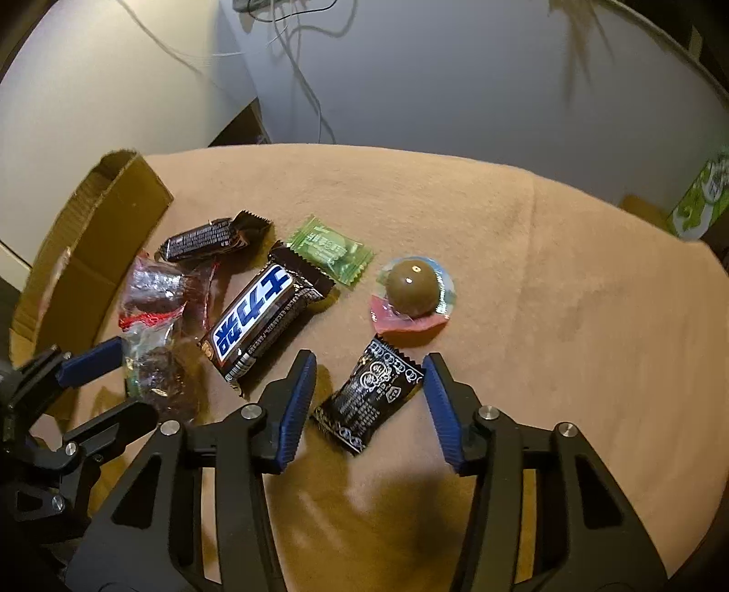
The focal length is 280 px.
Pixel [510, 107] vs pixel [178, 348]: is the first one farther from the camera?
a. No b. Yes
b. Yes

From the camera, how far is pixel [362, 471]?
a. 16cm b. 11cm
b. 11cm

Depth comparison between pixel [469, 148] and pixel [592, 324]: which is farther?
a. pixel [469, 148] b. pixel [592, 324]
a. pixel [469, 148]

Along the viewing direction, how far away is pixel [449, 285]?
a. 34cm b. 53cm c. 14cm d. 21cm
c. 14cm

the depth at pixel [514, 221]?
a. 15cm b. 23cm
a. 15cm

